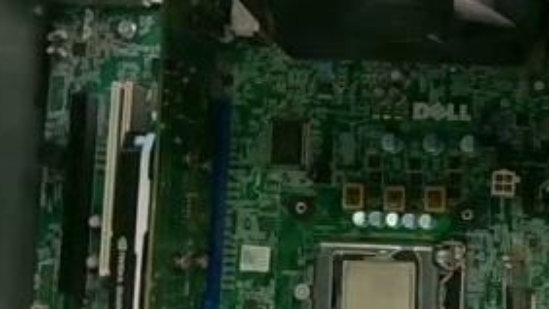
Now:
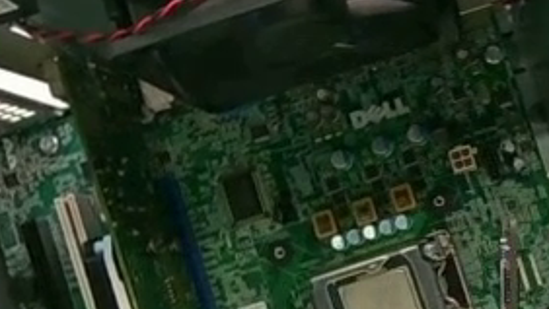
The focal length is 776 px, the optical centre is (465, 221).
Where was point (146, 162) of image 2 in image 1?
[210, 78]
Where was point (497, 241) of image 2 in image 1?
[506, 272]
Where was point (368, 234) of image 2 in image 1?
[390, 220]
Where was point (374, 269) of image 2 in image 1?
[383, 255]
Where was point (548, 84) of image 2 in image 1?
out of view
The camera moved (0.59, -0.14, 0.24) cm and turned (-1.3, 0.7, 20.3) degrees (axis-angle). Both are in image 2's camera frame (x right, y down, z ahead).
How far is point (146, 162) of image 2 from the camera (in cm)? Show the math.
Match in image 1: (210, 78)
Lens distortion: small
Without the rotation = (210, 78) rotated by (1.3, -0.7, -20.3) degrees = (162, 159)
Shift in x = 162 - 146 = 16 px
Pixels from centre = 162 - 465 = -303 px
Depth = (focal length · move right - pixels from centre · move ahead) / shift = (776 · 0.59 - (-303) · 0.24) / 16 = (457.84 - (-72.72)) / 16 = 530.56 / 16 = 33.2 cm
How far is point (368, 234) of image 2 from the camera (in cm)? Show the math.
Match in image 1: (390, 220)
Lens distortion: small
Without the rotation = (390, 220) rotated by (1.3, -0.7, -20.3) degrees = (382, 231)
Shift in x = 382 - 368 = 14 px
Pixels from centre = 382 - 465 = -83 px
Depth = (focal length · move right - pixels from centre · move ahead) / shift = (776 · 0.59 - (-83) · 0.24) / 14 = (457.84 - (-19.92)) / 14 = 477.76 / 14 = 34.1 cm
